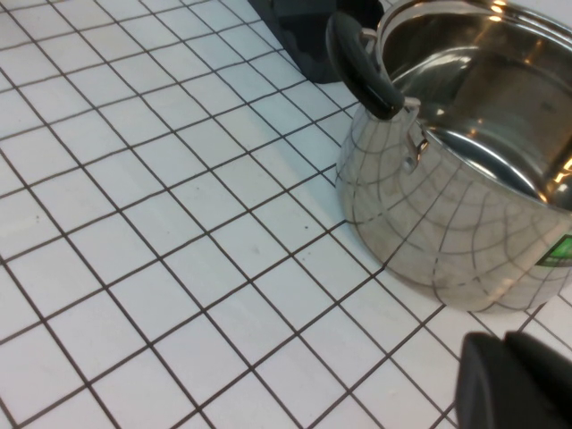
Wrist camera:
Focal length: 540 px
Looking at this photo, is pixel 433,156 or pixel 99,197 farther from where the picture was taken?
Pixel 99,197 is farther.
How far from the camera would you say pixel 402,64 is? Give it in millimetres.
Somewhere near 428 millimeters.
For pixel 127,386 and pixel 473,357, which is farther from the camera?
Pixel 127,386, I'd say.
Looking at this photo, what's the depth of pixel 47,228? Give it in millimetres.
Roughly 369 millimeters.
